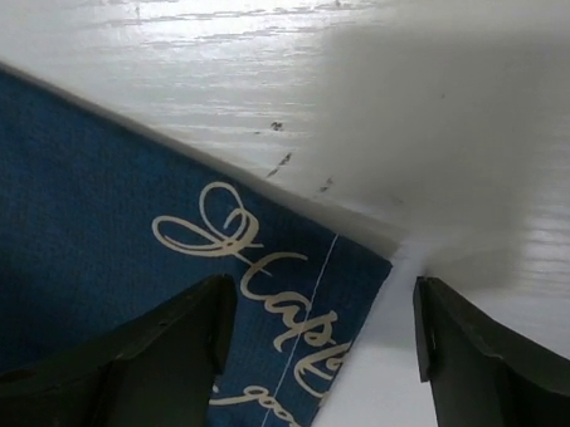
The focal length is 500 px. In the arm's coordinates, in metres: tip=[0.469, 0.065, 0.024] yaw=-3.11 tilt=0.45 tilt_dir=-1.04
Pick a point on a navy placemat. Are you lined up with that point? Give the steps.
Navy placemat: pixel (69, 224)
Where the gripper would land: (325, 280)
Gap right in the image ≈ -0.089 m
Gap up in the image ≈ 0.010 m
Image right, in the arm's axes = (cos(yaw), sin(yaw)) = (cos(-3.11), sin(-3.11)) = (-1.000, -0.032)
Image up, in the arm's axes = (-sin(yaw), cos(yaw)) = (0.032, -1.000)
Move = gap right × image right + gap up × image up = -0.089 × (-1.000, -0.032) + 0.010 × (0.032, -1.000) = (0.089, -0.007) m
New position = tip + move = (0.469, 0.065) + (0.089, -0.007) = (0.558, 0.058) m
Distance to move = √(0.089² + (-0.007)²) = 0.089 m
Lined up (within 0.02 m)? 0.089 ≥ 0.02, so no
